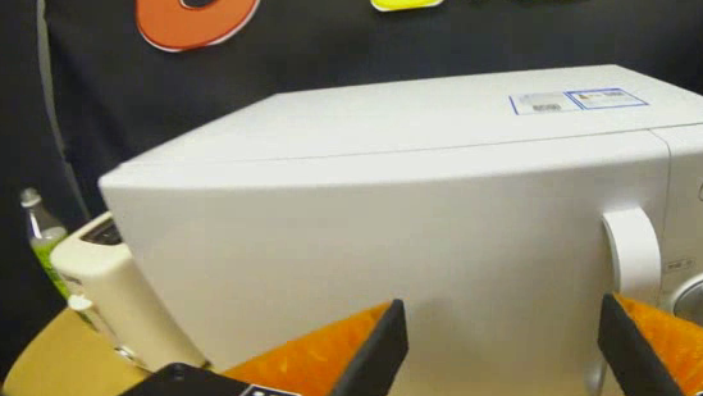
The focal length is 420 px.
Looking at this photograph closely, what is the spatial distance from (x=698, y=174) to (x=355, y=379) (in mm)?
172

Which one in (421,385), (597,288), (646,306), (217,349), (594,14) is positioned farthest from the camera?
(594,14)

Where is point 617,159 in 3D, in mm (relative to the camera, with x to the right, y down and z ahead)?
(110, -16, 143)

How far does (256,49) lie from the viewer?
0.585 m

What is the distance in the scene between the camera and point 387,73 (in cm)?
57.3

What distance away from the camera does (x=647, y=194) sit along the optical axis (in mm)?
147

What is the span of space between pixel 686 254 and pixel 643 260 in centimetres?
5.4

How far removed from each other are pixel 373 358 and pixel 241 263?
121 millimetres

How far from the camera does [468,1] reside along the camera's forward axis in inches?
19.87

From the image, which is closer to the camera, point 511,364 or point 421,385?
point 511,364

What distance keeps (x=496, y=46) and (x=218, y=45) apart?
43.3 centimetres

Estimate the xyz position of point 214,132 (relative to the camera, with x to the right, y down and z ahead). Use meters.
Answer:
(-0.110, -0.051, 0.305)

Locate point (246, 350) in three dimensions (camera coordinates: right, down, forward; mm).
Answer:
(-85, 124, 274)

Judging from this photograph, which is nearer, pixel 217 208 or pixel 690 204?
pixel 690 204

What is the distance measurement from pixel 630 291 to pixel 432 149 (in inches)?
4.51

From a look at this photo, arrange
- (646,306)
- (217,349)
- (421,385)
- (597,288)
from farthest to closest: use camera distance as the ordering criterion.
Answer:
(217,349) → (421,385) → (597,288) → (646,306)

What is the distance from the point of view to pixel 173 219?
224 millimetres

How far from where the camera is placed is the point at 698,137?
0.133 meters

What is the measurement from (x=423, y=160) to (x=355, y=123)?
0.313 ft

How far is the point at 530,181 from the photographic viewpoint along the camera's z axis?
0.158 m

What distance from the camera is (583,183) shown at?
152 millimetres

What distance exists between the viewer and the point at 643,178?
0.144 meters

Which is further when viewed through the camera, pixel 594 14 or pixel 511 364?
pixel 594 14
